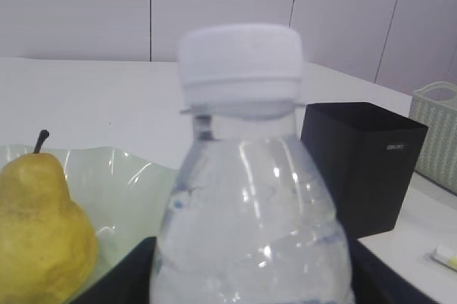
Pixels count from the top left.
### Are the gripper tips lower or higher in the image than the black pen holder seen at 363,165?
Lower

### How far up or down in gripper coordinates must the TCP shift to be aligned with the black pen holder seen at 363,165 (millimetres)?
Down: 30 millimetres

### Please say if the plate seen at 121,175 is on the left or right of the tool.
Left

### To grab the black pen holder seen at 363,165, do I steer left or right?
Right

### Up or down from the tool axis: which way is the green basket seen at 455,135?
Down

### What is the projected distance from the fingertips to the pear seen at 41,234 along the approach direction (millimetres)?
Around 74 millimetres

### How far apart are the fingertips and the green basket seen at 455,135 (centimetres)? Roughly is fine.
Around 40 centimetres

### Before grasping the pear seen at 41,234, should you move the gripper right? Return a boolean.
False

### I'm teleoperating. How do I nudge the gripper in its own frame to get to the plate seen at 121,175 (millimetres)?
Left: 101 millimetres, down: 40 millimetres and forward: 179 millimetres

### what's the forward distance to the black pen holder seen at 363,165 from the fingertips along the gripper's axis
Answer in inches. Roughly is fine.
Around 7 inches

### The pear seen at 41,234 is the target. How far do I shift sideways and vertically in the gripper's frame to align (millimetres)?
Left: 110 millimetres and down: 32 millimetres

